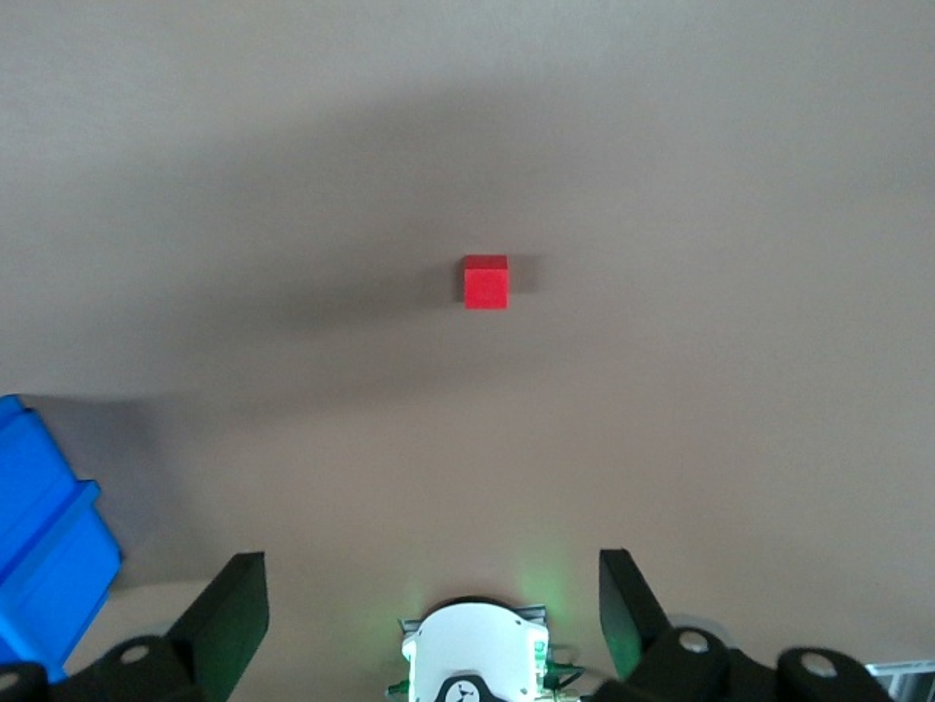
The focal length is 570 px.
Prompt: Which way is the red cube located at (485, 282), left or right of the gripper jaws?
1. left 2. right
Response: 2

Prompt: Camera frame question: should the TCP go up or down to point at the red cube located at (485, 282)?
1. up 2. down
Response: 1

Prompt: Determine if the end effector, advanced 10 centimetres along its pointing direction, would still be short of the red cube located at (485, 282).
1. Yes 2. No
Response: 1

